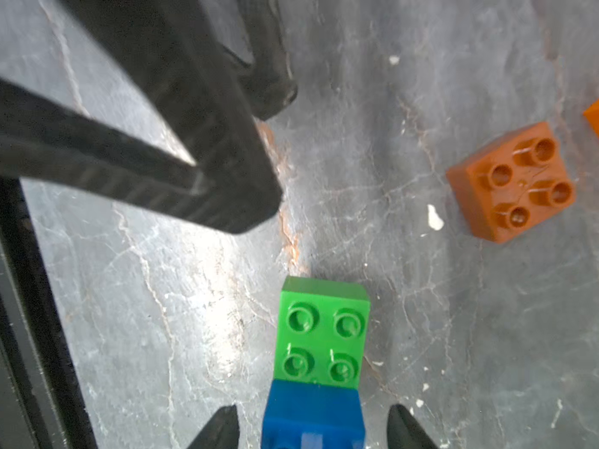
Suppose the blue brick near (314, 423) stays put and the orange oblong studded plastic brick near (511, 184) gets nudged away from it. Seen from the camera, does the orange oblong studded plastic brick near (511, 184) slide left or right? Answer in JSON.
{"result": "right"}
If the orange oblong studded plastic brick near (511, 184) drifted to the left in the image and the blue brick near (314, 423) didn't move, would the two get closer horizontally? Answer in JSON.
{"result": "yes"}
